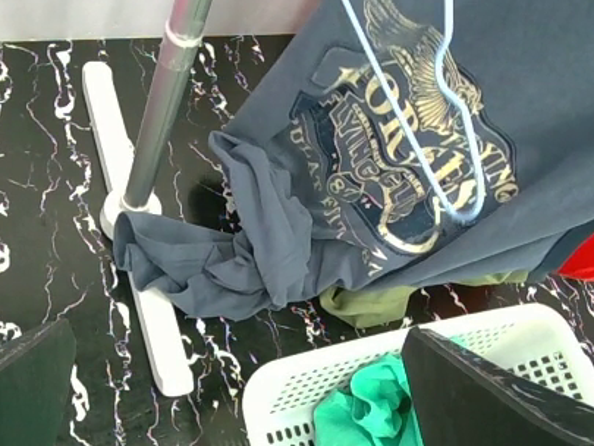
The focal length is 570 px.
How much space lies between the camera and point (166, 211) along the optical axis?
597mm

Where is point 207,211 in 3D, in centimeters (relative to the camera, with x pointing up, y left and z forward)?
(1.1, 9.7, 61.6)

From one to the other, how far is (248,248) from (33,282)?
20.5 centimetres

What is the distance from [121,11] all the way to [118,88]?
87 mm

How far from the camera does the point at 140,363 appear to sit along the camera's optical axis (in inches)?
20.26

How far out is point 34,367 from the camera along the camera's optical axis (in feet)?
0.368

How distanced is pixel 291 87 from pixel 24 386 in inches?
15.54

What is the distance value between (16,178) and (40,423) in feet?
1.651

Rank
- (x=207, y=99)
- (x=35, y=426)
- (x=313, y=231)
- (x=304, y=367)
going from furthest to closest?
1. (x=207, y=99)
2. (x=313, y=231)
3. (x=304, y=367)
4. (x=35, y=426)

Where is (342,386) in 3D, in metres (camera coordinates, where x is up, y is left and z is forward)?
(-0.154, -0.042, 0.534)

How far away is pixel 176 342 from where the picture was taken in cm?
51.7

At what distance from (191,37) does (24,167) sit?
0.297 m

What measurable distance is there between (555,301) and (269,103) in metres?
0.466

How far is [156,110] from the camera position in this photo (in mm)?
422

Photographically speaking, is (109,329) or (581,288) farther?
(581,288)

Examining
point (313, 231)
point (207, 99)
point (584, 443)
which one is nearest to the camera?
point (584, 443)

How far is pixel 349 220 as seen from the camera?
0.473 meters

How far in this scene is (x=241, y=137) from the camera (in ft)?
1.708

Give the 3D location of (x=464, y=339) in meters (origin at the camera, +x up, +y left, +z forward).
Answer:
(-0.113, -0.160, 0.556)

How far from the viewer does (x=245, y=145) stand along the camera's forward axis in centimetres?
50.4

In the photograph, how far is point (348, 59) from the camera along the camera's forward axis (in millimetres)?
435

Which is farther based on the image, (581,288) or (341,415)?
(581,288)

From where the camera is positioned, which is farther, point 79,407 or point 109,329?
point 109,329
